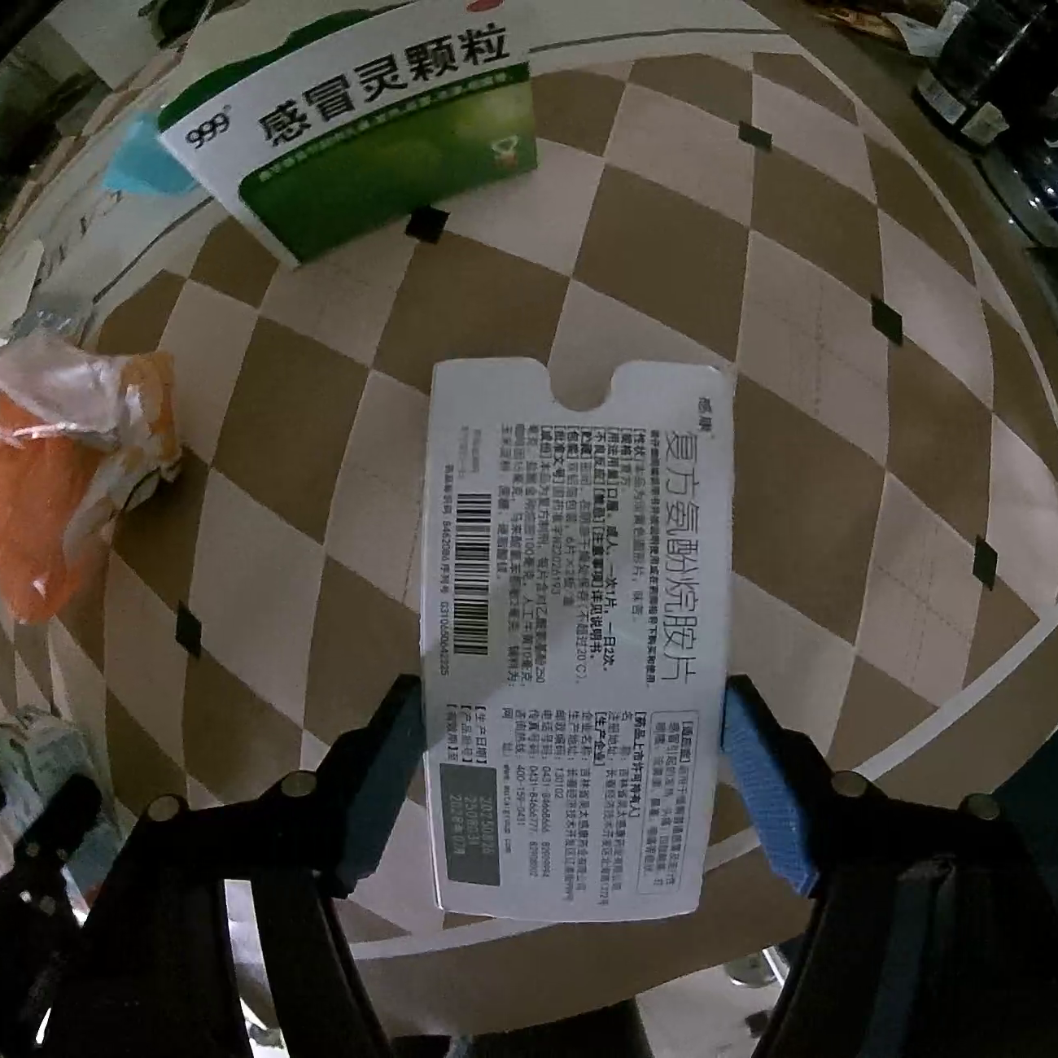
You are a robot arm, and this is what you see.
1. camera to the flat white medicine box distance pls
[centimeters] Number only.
12.0
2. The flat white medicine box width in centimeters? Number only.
7.6
